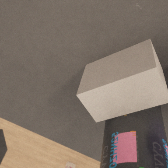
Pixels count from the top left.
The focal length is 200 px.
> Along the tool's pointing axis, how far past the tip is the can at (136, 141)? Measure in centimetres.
About 1.8 centimetres
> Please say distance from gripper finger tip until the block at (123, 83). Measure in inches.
About 1.9 inches
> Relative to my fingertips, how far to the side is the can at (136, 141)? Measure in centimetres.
Right 2.7 centimetres
